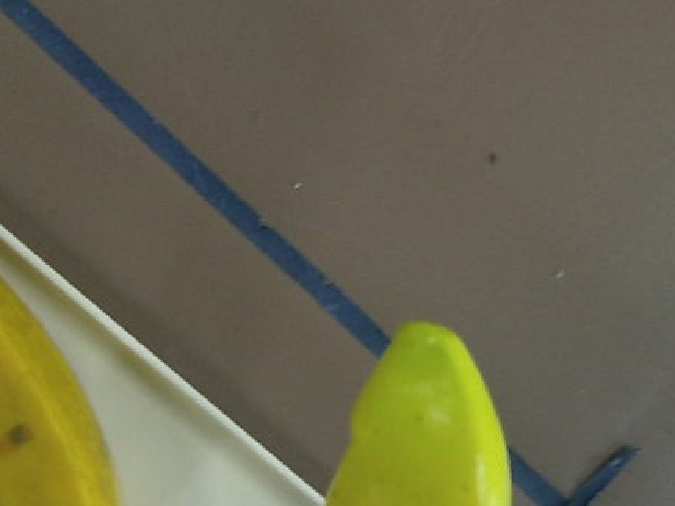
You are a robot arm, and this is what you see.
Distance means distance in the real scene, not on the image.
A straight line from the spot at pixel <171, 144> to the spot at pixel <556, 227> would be 15.9 cm long.
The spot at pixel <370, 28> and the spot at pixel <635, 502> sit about 22.2 cm from each other.
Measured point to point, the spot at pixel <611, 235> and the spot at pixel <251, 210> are 15.1 cm apart.
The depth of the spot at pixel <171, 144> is 27.7 cm.
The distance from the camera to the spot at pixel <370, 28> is 29.2 cm.
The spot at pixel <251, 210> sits 28.1 cm from the camera.
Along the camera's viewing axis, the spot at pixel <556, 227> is 30.2 cm out.
